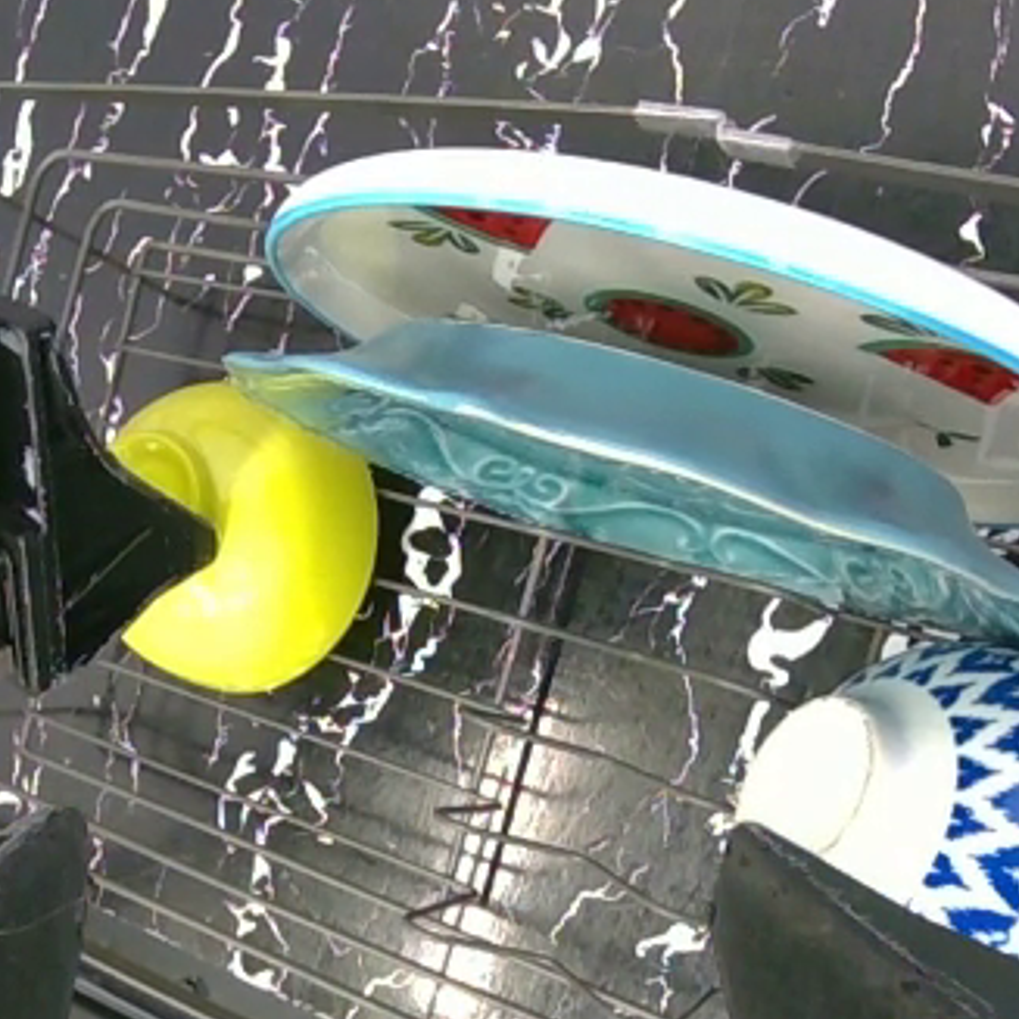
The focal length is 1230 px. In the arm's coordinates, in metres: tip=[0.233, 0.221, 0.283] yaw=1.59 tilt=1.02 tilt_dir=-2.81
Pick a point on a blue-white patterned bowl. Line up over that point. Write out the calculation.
Blue-white patterned bowl: at (1011, 783)
Where the gripper would land: (775, 798)
Error right in the image ≈ 0.068 m
Error up in the image ≈ 0.006 m
Image right, in the arm's axes = (cos(yaw), sin(yaw)) = (cos(1.59), sin(1.59)) = (-0.019, 1.000)
Image up, in the arm's axes = (-sin(yaw), cos(yaw)) = (-1.000, -0.019)
Move = error right × image right + error up × image up = 0.068 × (-0.019, 1.000) + 0.006 × (-1.000, -0.019) = (-0.007, 0.068) m
New position = tip + move = (0.233, 0.221) + (-0.007, 0.068) = (0.226, 0.289) m
Length of the move = √((-0.007)² + 0.068²) = 0.068 m
Already lined up (within 0.02 m)? 0.068 ≥ 0.02, so no
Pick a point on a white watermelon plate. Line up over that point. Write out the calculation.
White watermelon plate: at (699, 282)
Where the gripper would land: (775, 798)
Error right in the image ≈ 0.013 m (measured in the arm's xy plane; from this camera angle, the point appears left of the landing spot)
Error up in the image ≈ 0.112 m
Image right, in the arm's axes = (cos(yaw), sin(yaw)) = (cos(1.59), sin(1.59)) = (-0.019, 1.000)
Image up, in the arm's axes = (-sin(yaw), cos(yaw)) = (-1.000, -0.019)
Move = error right × image right + error up × image up = 0.013 × (-0.019, 1.000) + 0.112 × (-1.000, -0.019) = (-0.112, 0.011) m
New position = tip + move = (0.233, 0.221) + (-0.112, 0.011) = (0.121, 0.232) m
Length of the move = √((-0.112)² + 0.011²) = 0.113 m
Already lined up (within 0.02 m)? 0.113 ≥ 0.02, so no
